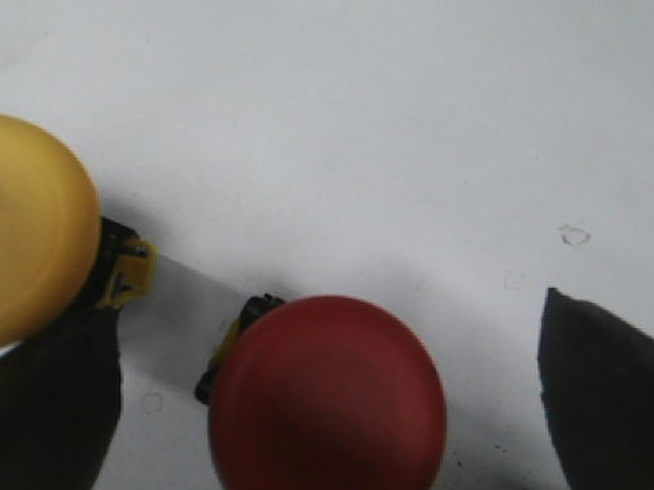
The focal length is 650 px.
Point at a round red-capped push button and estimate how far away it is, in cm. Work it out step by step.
Position in the image: (329, 411)
Edge pixels: (210, 421), (446, 421)
Size in pixels = 446 - 210 = 236 px
Actual size: about 3.8 cm
Distance = focal length * actual size / size in pixels = 650 * 3.8 / 236 = 10.5 cm
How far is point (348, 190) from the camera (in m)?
0.190
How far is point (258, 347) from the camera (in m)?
0.106
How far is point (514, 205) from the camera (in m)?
0.196
